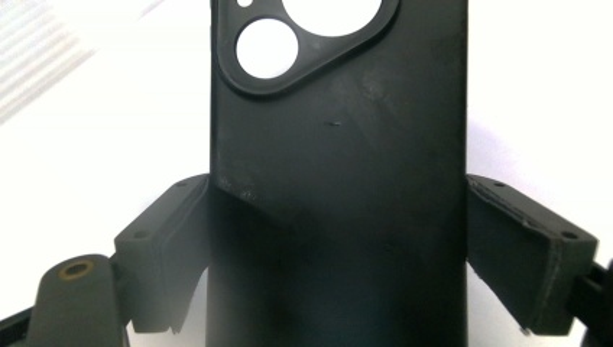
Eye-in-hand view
Prompt: How far does the case at pixel [340, 145] lie from the point of view of this shot? Answer in meters.
Response: 0.075 m

Prompt: How much farther than the point at [237, 106] is the point at [553, 90] from the camera? Answer in meters.
Response: 0.078 m

Prompt: quick q: the point at [110, 44] farther from cam than the point at [201, 193]? Reply YES or NO.
Response: YES

Prompt: If I'm looking through this camera, how far away is the point at [65, 104]? Answer in meters.
Response: 0.172 m

Prompt: What distance separates the point at [243, 288] from the camera? Answer in meters.
Response: 0.077 m

Prompt: Tell me how far into the scene the point at [437, 96] sits, measured from the camera. Answer in meters.
Response: 0.075 m

Prompt: How long would a straight line from the case at pixel [340, 145] to the point at [110, 44] be? Answer in meters.
Response: 0.181 m

